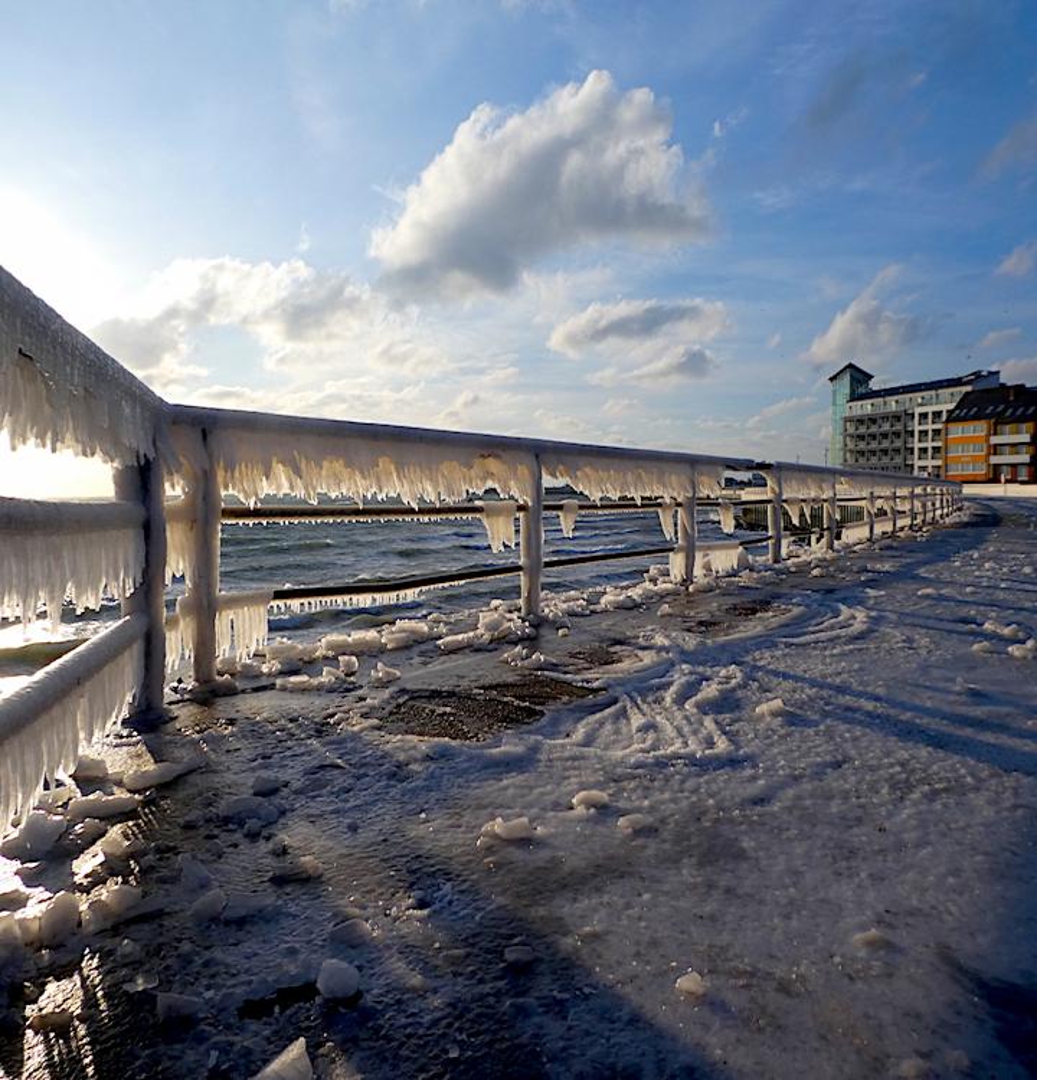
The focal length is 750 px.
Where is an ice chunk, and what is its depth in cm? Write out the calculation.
Location: (157, 775)
Edges: (123, 785), (198, 763)
Span in pixels = sqrt((198 - 123)^2 + (785 - 763)^2) = 78 px
Actual span: about 21.6 cm
Depth = focal length * actual span / span in pixels = 750 * 21.6 / 78 = 207.7 cm
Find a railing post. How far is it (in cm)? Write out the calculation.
Location: (151, 578)
Edges: (143, 462), (154, 713)
Span in pixels = sqrt((154 - 143)^2 + (713 - 462)^2) = 251 px
Actual span: about 85.3 cm
Depth = focal length * actual span / span in pixels = 750 * 85.3 / 251 = 254.9 cm
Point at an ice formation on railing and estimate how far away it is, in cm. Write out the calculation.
Location: (359, 464)
Edges: (180, 450), (532, 475)
Span in pixels = sqrt((532 - 180)^2 + (475 - 450)^2) = 353 px
Actual span: about 149.3 cm
Depth = focal length * actual span / span in pixels = 750 * 149.3 / 353 = 317.2 cm
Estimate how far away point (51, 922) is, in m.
1.511
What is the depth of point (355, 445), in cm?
313.8
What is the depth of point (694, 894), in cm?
158.7
